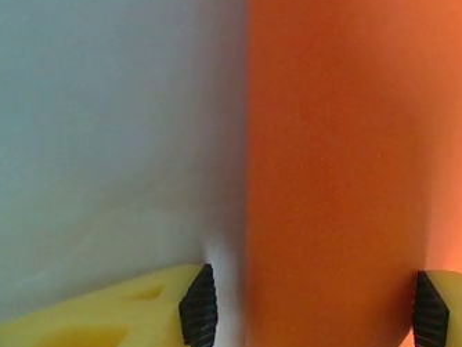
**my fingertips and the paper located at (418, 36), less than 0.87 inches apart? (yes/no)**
No

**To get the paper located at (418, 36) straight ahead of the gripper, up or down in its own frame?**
Up

